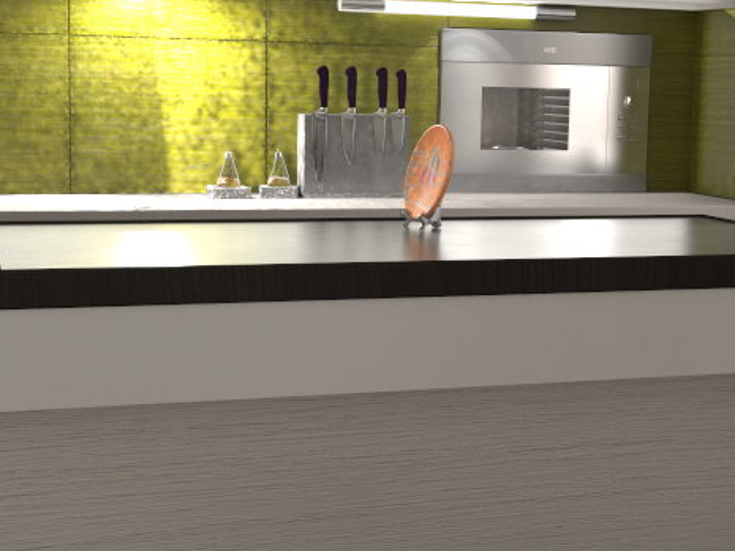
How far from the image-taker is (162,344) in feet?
6.55

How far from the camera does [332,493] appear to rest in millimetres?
2320

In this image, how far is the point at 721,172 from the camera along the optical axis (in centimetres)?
405

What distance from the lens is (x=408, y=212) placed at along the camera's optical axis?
8.63ft

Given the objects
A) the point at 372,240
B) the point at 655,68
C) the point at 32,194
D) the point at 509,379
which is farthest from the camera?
the point at 655,68

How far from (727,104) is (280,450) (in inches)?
87.9

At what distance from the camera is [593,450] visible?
2447 millimetres

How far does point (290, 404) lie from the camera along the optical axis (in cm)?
228

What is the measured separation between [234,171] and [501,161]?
81cm

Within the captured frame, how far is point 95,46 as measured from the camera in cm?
368

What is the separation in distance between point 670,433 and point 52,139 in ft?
6.30

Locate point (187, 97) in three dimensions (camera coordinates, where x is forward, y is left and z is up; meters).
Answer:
(3.77, 0.48, 0.48)

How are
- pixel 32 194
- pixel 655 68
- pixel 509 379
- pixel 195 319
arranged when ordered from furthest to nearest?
pixel 655 68 > pixel 32 194 > pixel 509 379 > pixel 195 319

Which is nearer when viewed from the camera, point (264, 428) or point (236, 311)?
point (236, 311)

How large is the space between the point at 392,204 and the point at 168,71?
707 millimetres

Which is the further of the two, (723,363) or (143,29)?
(143,29)

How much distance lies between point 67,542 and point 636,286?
0.97 m

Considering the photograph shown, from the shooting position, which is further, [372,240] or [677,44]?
[677,44]

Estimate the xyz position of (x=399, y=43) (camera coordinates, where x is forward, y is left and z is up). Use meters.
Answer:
(3.91, -0.09, 0.65)

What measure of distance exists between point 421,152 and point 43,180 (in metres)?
1.41

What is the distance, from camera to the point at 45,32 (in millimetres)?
3644

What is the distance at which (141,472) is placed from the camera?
2.22m

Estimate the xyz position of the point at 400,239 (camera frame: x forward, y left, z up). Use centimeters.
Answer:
(242, -6, 6)
